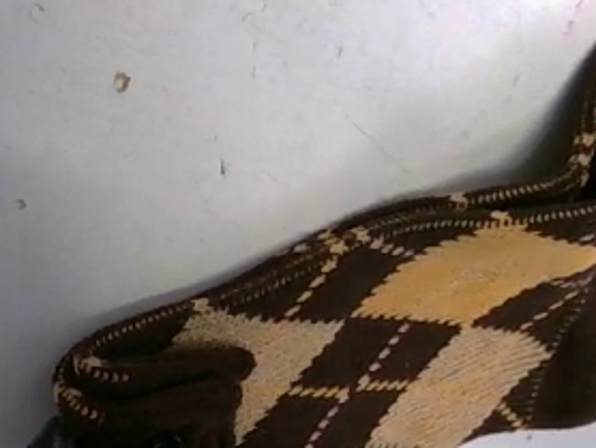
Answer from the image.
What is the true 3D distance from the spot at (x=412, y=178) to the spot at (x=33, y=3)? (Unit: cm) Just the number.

8.5

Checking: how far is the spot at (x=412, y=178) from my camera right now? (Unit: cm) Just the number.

17.1

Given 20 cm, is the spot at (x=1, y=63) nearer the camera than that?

yep

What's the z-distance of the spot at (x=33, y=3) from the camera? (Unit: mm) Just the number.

111

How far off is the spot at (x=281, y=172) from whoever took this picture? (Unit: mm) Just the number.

150

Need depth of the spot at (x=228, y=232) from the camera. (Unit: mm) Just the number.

148

